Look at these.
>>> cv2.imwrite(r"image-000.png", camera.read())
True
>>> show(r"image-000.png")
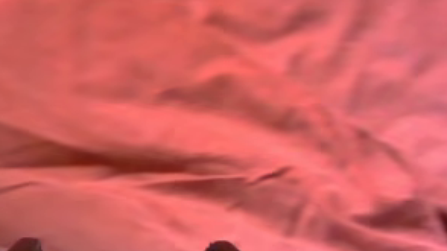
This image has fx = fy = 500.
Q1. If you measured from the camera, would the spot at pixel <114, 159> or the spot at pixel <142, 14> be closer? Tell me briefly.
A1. The spot at pixel <142, 14> is closer.

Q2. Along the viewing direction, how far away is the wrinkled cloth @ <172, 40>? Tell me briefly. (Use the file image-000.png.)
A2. I'd say 231 millimeters.

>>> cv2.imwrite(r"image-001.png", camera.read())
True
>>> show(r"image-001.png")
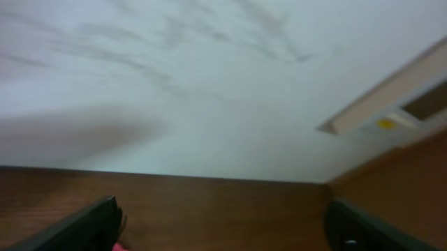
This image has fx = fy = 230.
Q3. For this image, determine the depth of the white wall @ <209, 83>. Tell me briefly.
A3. That's 164 millimeters.

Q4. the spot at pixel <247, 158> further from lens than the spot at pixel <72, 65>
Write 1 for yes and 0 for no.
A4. 1

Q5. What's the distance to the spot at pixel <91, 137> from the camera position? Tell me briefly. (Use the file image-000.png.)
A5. 257 millimeters or so.

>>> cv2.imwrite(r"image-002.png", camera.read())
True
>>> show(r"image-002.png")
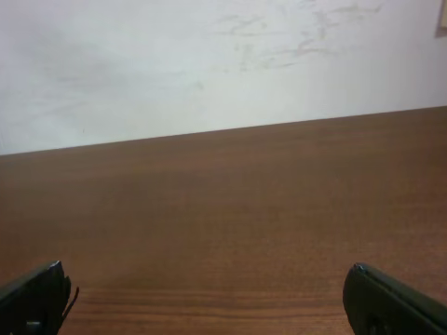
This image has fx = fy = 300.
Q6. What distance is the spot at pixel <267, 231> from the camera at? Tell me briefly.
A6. About 353 millimeters.

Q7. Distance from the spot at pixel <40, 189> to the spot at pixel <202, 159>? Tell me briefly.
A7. The distance is about 289 millimeters.

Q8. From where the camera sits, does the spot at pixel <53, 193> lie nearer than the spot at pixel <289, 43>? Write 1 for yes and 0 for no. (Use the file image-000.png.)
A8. 0

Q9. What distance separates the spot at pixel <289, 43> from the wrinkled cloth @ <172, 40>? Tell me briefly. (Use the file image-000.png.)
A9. Straight line: 54 millimeters.

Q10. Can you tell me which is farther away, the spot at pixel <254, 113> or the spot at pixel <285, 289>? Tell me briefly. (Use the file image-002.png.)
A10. The spot at pixel <254, 113> is farther.

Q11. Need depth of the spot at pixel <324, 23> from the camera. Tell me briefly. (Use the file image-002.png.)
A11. Depth: 520 millimeters.

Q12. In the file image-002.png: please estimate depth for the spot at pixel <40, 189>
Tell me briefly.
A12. Somewhere near 508 millimeters.

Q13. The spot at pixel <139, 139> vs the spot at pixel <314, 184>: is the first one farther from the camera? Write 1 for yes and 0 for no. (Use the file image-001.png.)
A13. 0

